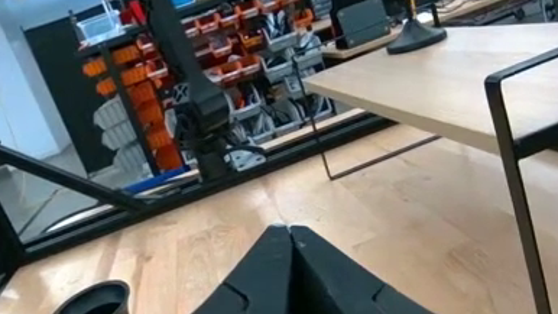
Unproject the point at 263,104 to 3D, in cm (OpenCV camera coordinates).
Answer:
(-8.3, -26.6, 240.5)

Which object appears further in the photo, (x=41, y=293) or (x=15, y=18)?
(x=15, y=18)

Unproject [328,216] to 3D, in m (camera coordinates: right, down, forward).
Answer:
(0.058, 0.071, 0.563)

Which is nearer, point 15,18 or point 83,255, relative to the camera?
point 83,255

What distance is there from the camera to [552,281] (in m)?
0.354

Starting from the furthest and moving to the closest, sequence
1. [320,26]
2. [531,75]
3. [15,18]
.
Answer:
1. [15,18]
2. [320,26]
3. [531,75]

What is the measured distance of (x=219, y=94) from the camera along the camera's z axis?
29.18 inches

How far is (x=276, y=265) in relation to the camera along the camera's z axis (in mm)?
82

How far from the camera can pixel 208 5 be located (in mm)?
2225

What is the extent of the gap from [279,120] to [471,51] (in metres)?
2.046

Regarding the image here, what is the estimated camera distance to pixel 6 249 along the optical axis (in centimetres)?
71.6

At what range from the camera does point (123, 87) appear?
2.604m

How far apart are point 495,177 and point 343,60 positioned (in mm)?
1858

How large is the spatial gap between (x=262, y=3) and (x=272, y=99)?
47.6cm

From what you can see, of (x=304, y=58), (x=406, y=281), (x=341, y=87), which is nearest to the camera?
(x=406, y=281)

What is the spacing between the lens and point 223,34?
2327 millimetres

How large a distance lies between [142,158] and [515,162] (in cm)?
274.3

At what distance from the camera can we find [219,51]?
2310mm

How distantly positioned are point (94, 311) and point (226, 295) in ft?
0.431

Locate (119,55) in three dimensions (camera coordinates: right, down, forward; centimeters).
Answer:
(-90.2, -57.0, 256.8)

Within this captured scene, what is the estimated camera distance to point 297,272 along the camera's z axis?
8.5cm

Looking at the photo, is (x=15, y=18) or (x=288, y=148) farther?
(x=15, y=18)

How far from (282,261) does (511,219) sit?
42.0cm
